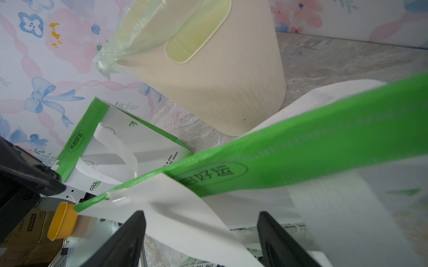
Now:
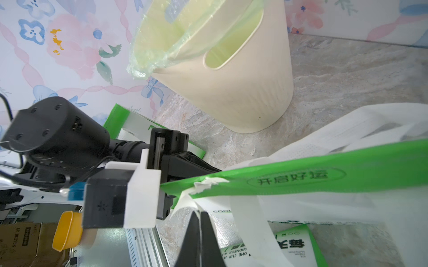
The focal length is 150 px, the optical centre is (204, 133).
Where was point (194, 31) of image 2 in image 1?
[148, 18]
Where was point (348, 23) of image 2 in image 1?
[348, 22]
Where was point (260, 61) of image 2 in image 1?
[235, 57]
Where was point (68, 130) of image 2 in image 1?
moved
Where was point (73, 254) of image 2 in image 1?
[65, 245]
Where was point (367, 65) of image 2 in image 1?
[366, 68]
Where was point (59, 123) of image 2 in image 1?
moved
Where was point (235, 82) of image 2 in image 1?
[208, 79]
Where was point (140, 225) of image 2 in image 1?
moved
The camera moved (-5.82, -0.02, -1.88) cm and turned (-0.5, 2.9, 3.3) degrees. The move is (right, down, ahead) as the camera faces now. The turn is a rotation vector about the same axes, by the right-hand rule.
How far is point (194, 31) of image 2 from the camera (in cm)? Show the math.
Match in image 1: (148, 18)
Lens distortion: small, but non-square pixels can throw off triangulation
Depth by eye ≈ 16.3 cm
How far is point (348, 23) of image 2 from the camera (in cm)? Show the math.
Match in image 1: (348, 22)
Lens distortion: small, but non-square pixels can throw off triangulation
Depth by eye ≈ 33.4 cm
